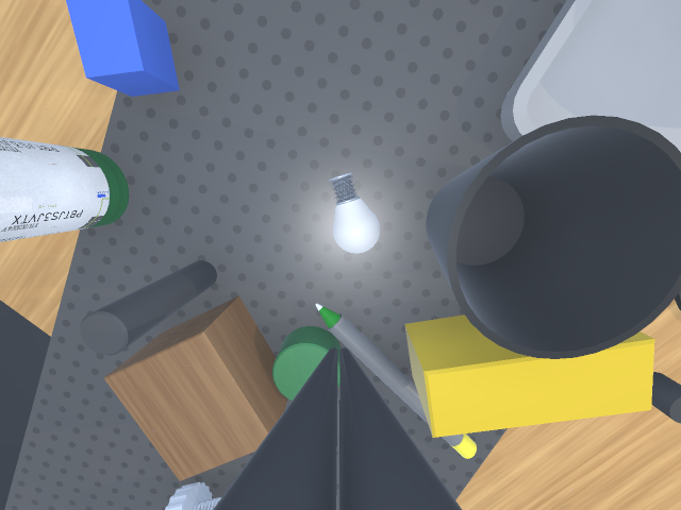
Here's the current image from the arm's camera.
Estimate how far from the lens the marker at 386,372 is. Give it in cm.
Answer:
Its depth is about 18.6cm.
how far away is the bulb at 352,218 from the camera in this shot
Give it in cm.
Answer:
I'd say 15.5cm.
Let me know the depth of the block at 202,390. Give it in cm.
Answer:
I'd estimate 15.0cm.
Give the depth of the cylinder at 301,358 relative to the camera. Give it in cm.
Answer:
It's roughly 17.4cm from the lens.
